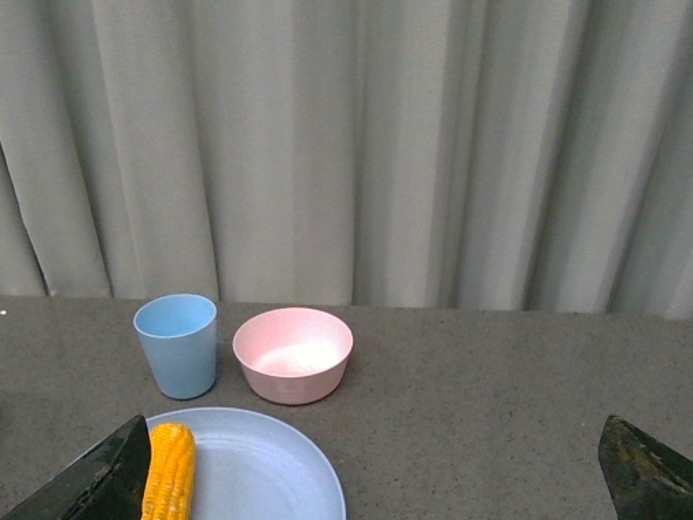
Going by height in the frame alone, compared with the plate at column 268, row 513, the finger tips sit higher.
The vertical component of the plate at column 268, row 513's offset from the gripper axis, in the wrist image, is 27.5 centimeters down.
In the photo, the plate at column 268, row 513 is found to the left of the gripper.
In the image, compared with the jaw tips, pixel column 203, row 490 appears lower.
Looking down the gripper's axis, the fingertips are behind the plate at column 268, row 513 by 20.5 centimeters.
